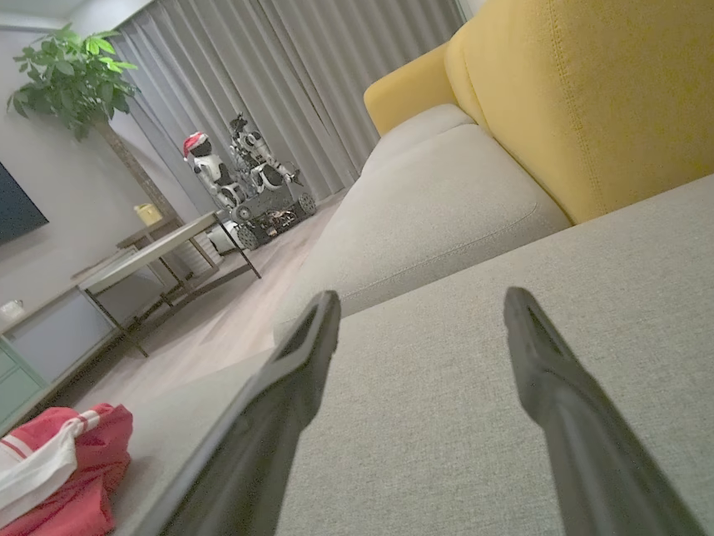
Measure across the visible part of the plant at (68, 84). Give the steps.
Real size ≈ 75.7 cm
Edges: (18, 113), (116, 57)
Size in the image = √((116 − 18)² + (113 − 57)²) = 113 px
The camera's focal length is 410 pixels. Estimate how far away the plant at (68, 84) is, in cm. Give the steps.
Distance = focal length × real size / size in the image = 410 × 75.7 / 113 = 274.7 cm
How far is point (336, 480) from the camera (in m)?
0.276
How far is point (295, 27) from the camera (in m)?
3.369
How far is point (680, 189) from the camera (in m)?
0.433
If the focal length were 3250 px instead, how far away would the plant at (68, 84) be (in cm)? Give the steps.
Distance = focal length × real size / size in the image = 3250 × 75.7 / 113 = 2177.2 cm
